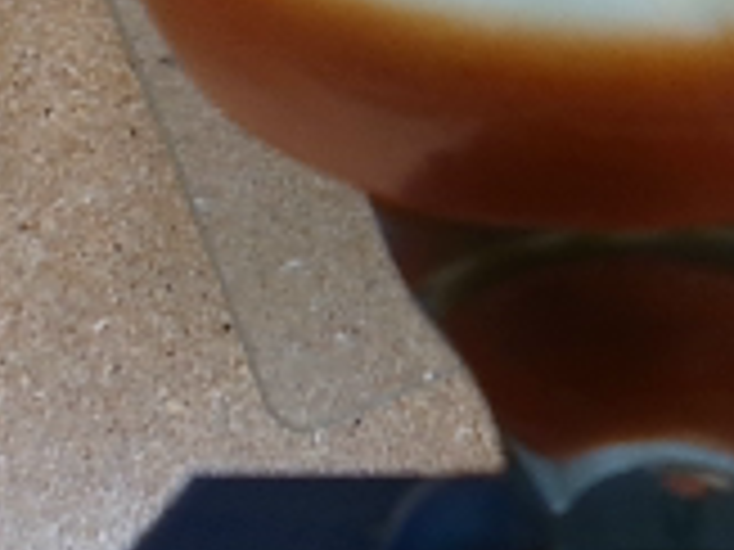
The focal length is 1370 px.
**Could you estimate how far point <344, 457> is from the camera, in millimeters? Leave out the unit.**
290

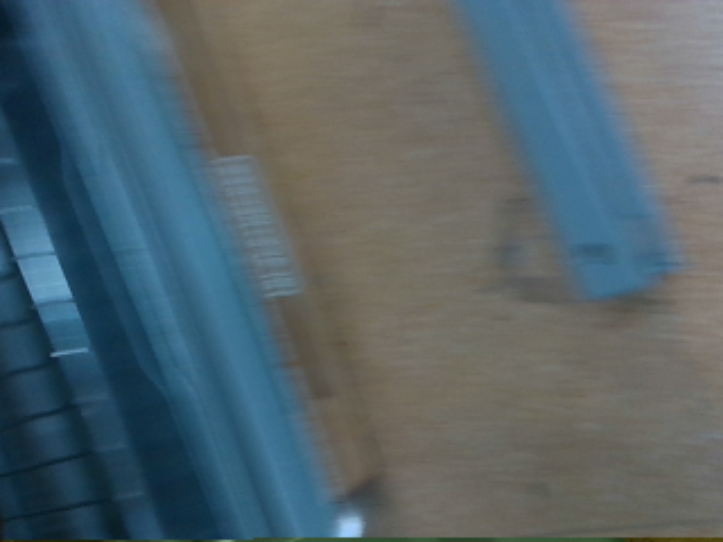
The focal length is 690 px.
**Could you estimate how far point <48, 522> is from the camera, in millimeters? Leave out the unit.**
268

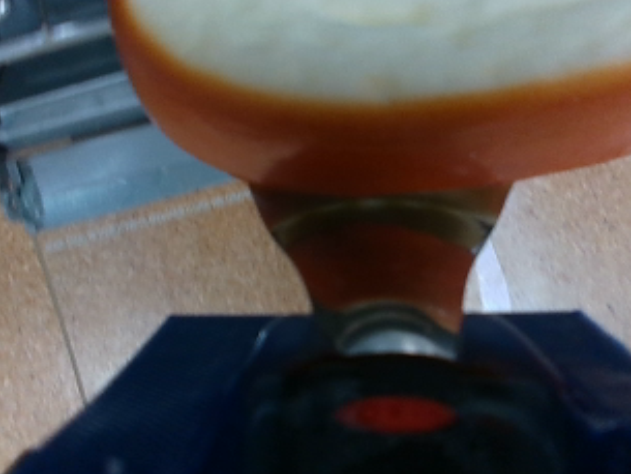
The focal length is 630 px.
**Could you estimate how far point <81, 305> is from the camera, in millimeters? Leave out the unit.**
263

